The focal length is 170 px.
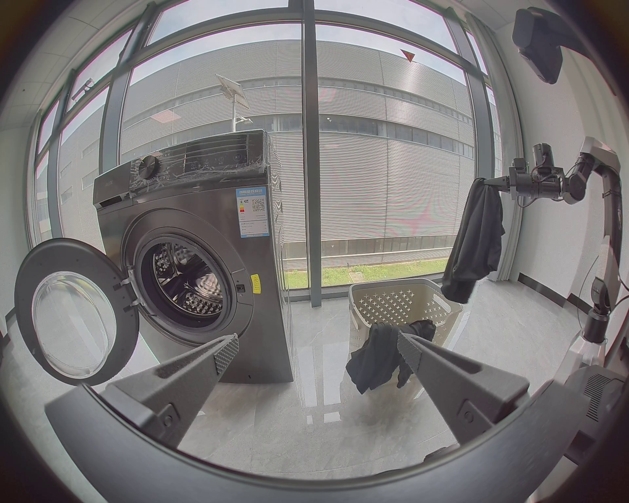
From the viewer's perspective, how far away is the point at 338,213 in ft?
3.49

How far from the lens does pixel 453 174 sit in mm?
1072

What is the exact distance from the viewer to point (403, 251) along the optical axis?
1226mm

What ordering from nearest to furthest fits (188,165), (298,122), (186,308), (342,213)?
1. (188,165)
2. (186,308)
3. (298,122)
4. (342,213)

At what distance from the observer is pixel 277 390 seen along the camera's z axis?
550 millimetres

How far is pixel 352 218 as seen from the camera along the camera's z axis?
42.81 inches

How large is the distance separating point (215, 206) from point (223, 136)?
0.16 meters

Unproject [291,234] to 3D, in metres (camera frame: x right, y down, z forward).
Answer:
(-0.142, -0.093, 1.021)

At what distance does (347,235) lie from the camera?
3.672 feet

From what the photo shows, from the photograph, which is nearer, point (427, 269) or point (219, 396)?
point (219, 396)

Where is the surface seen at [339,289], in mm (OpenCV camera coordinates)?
(176, 282, 1198)

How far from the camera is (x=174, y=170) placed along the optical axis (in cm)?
29.9

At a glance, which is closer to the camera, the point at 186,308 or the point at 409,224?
the point at 186,308

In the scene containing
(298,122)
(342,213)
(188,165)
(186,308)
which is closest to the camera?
(188,165)

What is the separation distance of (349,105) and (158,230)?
115.5 centimetres

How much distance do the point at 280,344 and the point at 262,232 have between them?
1.180 ft

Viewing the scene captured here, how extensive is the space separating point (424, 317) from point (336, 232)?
2.321 feet

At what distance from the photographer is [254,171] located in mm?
331

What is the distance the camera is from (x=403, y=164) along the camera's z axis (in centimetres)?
100.5

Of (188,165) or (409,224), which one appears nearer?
(188,165)

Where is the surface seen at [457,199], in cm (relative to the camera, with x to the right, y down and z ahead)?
(120.6, -43.2, 114.6)

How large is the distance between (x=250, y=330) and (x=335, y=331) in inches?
21.83

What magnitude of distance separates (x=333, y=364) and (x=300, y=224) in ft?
2.50
